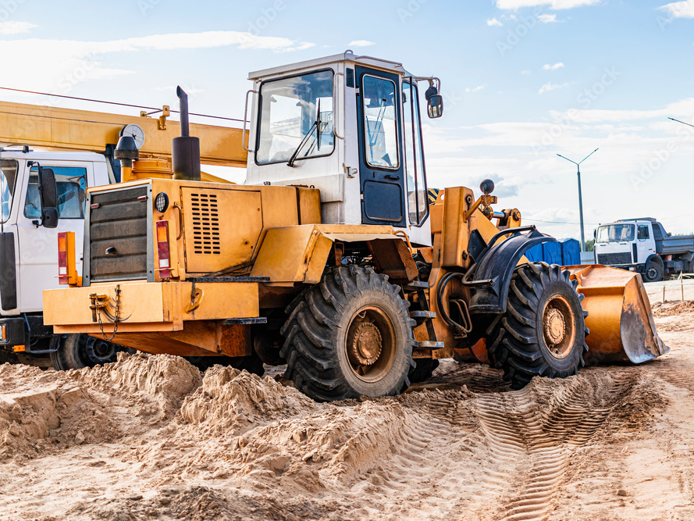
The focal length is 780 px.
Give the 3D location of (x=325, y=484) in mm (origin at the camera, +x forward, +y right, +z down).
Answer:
(4605, -129, 1320)

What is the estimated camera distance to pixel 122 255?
669 centimetres

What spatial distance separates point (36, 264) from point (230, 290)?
13.5 feet

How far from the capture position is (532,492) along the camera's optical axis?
4.74 meters

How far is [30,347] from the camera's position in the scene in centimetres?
906

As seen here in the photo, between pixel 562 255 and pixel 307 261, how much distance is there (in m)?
14.6

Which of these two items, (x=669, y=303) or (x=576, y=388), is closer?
(x=576, y=388)

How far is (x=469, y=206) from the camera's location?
8.77m

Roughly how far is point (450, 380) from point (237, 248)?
3.73 m

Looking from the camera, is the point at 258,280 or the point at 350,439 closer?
the point at 350,439

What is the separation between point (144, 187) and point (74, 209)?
358cm

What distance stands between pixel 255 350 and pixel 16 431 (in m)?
2.14

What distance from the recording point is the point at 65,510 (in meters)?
3.95

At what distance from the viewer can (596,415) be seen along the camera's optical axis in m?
6.90

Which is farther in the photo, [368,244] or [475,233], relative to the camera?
[475,233]

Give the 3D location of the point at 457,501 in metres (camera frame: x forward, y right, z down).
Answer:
(4.65, 0.66, 1.44)

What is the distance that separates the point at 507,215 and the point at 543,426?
4093mm

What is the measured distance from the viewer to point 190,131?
1114cm

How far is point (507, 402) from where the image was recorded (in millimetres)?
7496

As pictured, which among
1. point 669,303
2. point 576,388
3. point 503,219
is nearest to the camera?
point 576,388

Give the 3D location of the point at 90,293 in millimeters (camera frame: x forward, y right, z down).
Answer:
(6435, -2103, 268)

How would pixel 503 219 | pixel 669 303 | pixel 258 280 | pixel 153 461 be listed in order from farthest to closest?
pixel 669 303 → pixel 503 219 → pixel 258 280 → pixel 153 461

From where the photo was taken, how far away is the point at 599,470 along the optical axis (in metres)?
4.99
